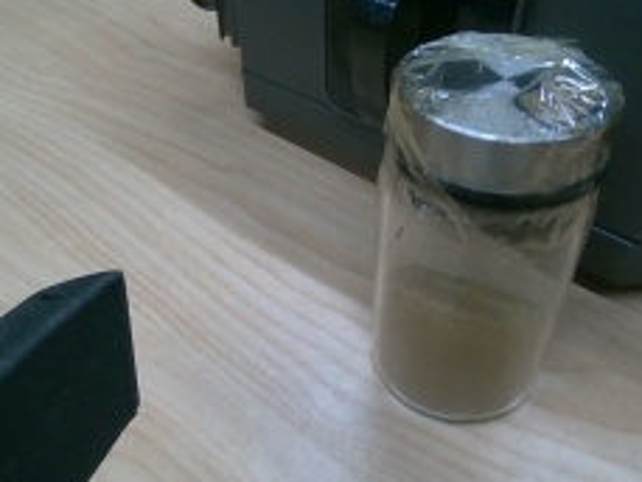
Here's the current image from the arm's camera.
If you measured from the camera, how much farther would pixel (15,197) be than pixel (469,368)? about 0.094 meters
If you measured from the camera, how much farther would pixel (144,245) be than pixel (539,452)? about 0.065 meters
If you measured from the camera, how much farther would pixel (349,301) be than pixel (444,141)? about 0.082 meters
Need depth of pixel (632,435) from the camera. about 0.159 meters
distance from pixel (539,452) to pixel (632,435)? about 0.027 meters
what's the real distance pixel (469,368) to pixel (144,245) about 0.127 meters
